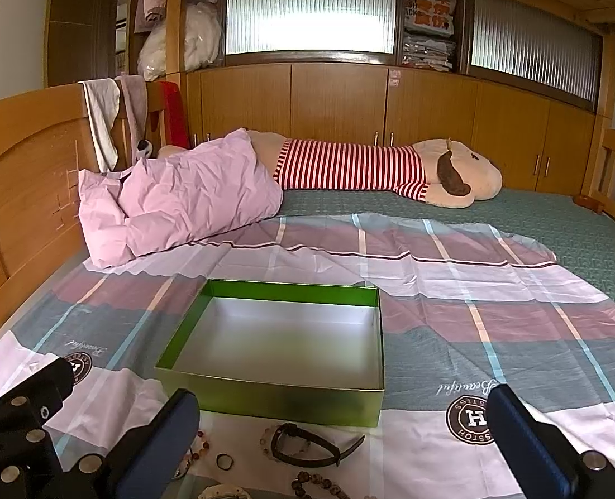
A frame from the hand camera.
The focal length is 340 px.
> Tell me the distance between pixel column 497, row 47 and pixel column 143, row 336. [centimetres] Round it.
163 centimetres
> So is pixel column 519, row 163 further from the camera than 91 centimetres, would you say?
yes
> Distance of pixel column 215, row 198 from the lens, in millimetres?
843 millimetres
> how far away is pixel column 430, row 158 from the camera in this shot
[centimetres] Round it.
113 centimetres
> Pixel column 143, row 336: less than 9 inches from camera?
no
